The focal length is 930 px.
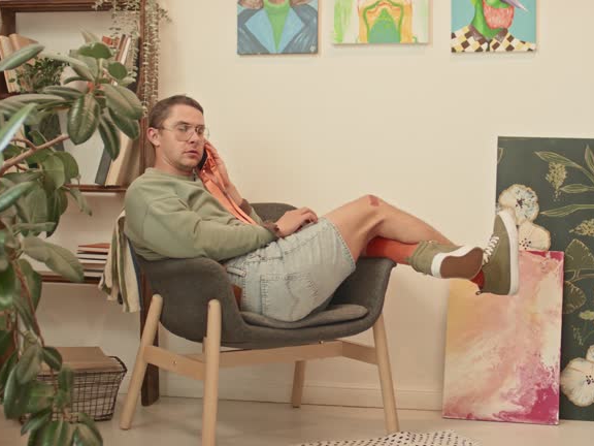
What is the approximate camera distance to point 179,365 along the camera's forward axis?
314 centimetres

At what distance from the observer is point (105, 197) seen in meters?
3.99

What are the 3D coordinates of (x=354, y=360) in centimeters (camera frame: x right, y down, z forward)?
(23, 56, 382)

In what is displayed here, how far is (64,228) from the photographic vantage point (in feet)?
13.2

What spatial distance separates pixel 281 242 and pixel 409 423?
91cm

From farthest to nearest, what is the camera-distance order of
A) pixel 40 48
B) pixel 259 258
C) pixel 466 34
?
pixel 466 34
pixel 259 258
pixel 40 48

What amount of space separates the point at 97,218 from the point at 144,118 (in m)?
0.53

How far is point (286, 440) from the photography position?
3.28 metres

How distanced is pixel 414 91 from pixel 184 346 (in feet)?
4.70

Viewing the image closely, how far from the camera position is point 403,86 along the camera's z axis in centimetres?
376

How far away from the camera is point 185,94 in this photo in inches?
154

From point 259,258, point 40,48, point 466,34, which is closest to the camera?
point 40,48

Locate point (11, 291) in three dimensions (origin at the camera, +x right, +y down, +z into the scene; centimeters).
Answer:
(-67, 16, 221)

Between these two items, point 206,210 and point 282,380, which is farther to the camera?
point 282,380

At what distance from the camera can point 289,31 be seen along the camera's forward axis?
150 inches

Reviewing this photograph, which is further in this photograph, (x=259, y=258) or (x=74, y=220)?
(x=74, y=220)

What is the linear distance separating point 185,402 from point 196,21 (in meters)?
1.57

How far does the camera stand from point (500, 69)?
3.69 meters

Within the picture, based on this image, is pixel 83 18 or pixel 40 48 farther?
pixel 83 18

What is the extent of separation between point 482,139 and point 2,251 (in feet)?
6.89

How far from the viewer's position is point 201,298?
9.72 feet

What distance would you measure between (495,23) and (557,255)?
95 cm

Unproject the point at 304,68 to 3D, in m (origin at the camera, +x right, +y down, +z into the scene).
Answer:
(0.03, -0.63, 3.82)
